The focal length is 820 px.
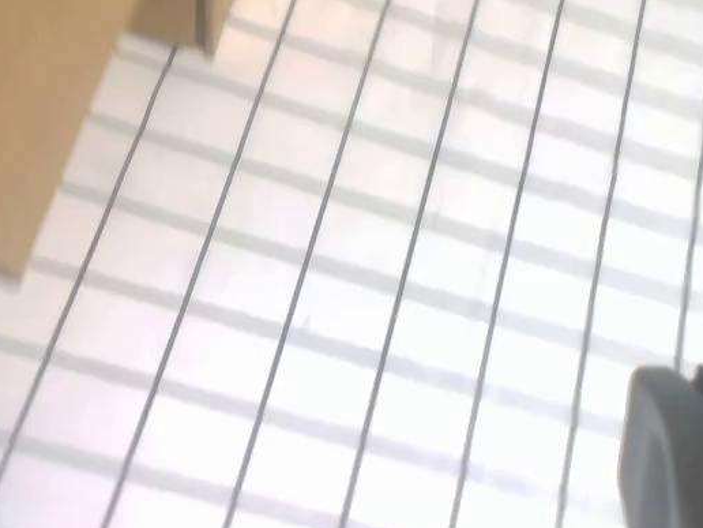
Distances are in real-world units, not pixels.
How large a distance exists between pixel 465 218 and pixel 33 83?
0.248 meters

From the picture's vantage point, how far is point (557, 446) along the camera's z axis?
1.253ft

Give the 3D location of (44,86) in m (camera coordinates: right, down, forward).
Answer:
(-0.081, -0.047, 0.222)

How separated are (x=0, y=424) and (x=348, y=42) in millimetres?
255

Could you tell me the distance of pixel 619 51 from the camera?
0.468 m

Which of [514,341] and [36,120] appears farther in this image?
[514,341]

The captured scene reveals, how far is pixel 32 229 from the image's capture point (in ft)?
0.825

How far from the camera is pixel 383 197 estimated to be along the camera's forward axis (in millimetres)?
417

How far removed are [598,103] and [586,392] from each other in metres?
0.164

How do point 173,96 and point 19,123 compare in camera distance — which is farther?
point 173,96

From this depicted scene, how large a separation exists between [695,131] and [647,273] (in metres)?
0.094

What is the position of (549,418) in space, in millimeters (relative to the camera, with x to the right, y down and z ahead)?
(93, 73, 386)

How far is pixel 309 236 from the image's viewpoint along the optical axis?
404mm

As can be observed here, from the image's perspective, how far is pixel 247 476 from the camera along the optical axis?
14.22 inches

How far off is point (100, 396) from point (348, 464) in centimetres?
11.3

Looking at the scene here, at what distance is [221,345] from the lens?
38.0 cm

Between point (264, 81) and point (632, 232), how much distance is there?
0.207 metres

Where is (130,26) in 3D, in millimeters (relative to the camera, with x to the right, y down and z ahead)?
(-113, -121, 426)

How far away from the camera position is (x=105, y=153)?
15.99 inches

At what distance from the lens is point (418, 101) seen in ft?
1.441
